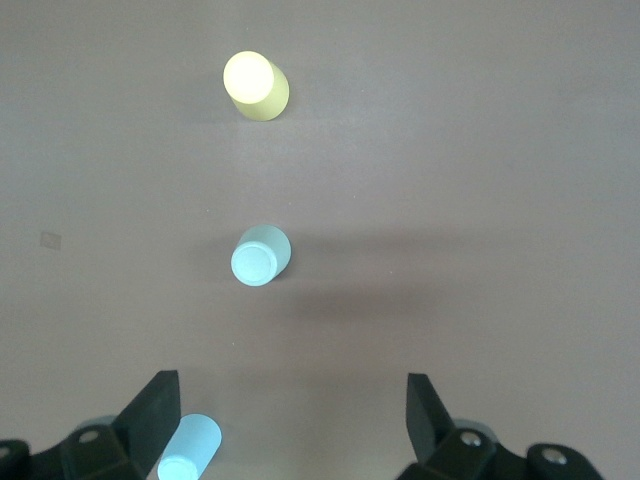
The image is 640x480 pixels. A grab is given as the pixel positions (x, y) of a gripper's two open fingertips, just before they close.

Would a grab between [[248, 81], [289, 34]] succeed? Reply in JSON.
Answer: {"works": false, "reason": "finger_hits_object"}

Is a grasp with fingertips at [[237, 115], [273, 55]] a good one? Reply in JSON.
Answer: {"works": true}

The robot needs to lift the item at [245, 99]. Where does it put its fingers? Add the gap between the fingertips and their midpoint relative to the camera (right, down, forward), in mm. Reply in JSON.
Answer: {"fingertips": [[233, 112], [282, 62]], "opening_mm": 82, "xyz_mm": [-78, -184, 461]}

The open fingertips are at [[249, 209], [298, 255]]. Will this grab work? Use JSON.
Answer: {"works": false, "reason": "slips"}

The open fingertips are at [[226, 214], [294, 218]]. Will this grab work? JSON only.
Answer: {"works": false, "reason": "misses"}

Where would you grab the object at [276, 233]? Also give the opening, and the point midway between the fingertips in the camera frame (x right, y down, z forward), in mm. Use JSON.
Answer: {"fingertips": [[238, 235], [285, 275]], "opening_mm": 79, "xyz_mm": [-78, 18, 497]}

